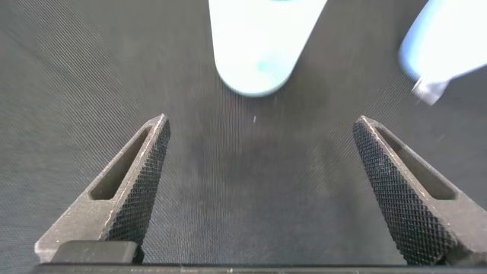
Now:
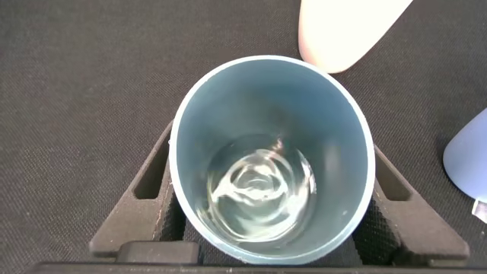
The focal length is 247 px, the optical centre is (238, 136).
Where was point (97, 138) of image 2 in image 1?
[115, 23]
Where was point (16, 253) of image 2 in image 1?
[57, 96]
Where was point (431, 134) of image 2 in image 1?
[387, 36]
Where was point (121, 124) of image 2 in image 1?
[135, 14]
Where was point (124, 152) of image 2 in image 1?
[138, 34]
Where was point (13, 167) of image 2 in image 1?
[46, 39]
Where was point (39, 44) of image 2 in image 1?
out of view
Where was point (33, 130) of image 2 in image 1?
[60, 14]
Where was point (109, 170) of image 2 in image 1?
[126, 46]
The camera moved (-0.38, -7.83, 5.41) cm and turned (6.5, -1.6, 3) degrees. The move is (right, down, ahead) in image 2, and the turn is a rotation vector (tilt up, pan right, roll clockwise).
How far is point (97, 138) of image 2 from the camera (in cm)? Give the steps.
Match in image 1: (115, 23)
Lens distortion: small
Without the rotation = (115, 23) rotated by (-6.5, 1.6, -3) degrees = (124, 63)
Shift in y = 63 - 138 = -75 px
Pixels from centre = 63 - 136 = -73 px
Depth = (focal length · move down - pixels from centre · move ahead) / shift = (247 · (-7.83) - (-73) · 5.41) / (-75) = (-1934.01 - (-394.93)) / (-75) = -1539.08 / (-75) = 20.5 cm
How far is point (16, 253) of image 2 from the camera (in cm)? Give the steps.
Match in image 1: (57, 96)
Lens distortion: small
Without the rotation = (57, 96) rotated by (-6.5, 1.6, -3) degrees = (68, 134)
Shift in y = 134 - 253 = -119 px
Pixels from centre = 134 - 136 = -2 px
Depth = (focal length · move down - pixels from centre · move ahead) / shift = (247 · (-7.83) - (-2) · 5.41) / (-119) = (-1934.01 - (-10.82)) / (-119) = -1923.19 / (-119) = 16.2 cm
